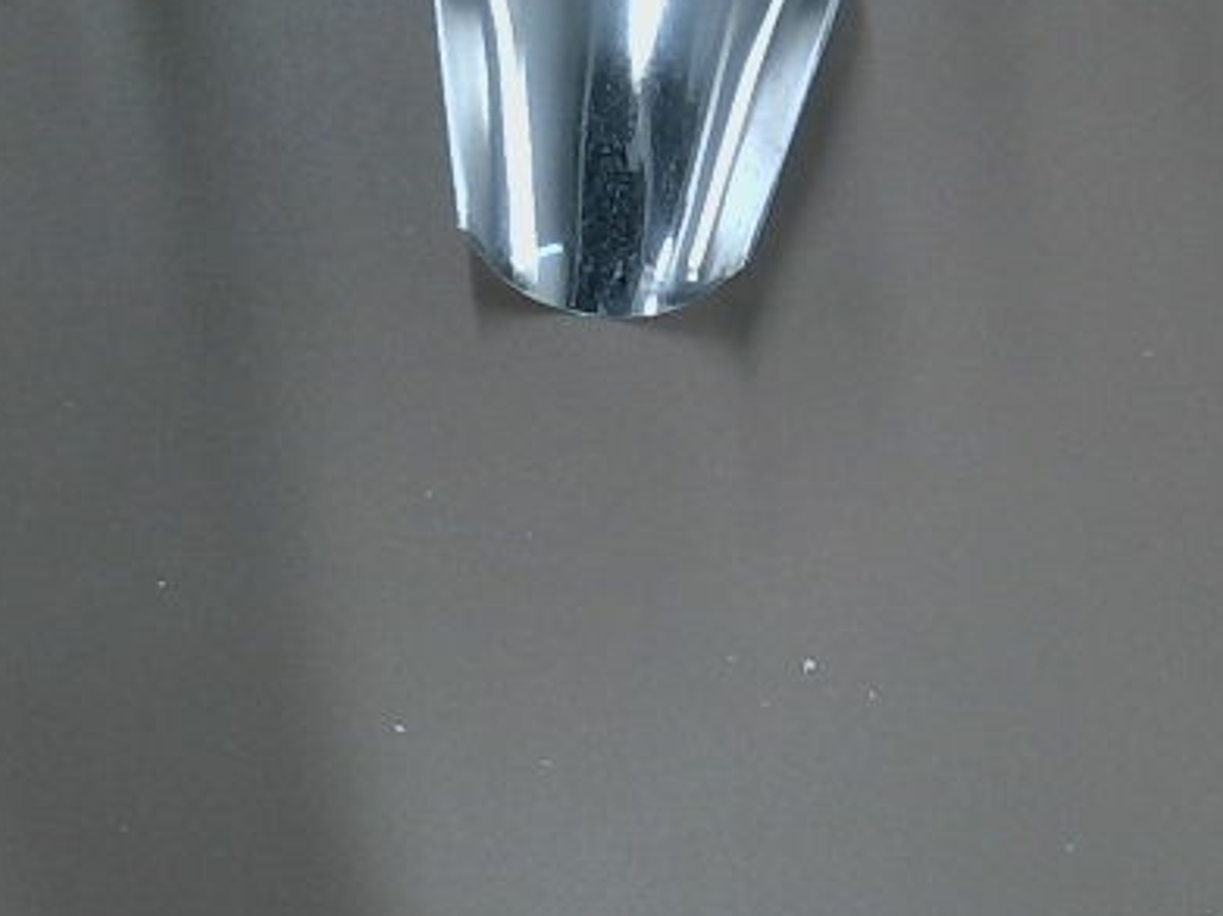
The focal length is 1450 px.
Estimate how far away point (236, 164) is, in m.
0.347
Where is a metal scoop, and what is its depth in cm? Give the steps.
Pixel: (633, 29)
Endpoints: (445, 98), (802, 98)
Size in pixels = 802 - 445 = 357 px
Physical size ≈ 8.0 cm
Distance = focal length · physical size / size in pixels = 1450 · 8.0 / 357 = 32.5 cm
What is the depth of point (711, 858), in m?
0.360
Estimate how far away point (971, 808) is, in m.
0.361
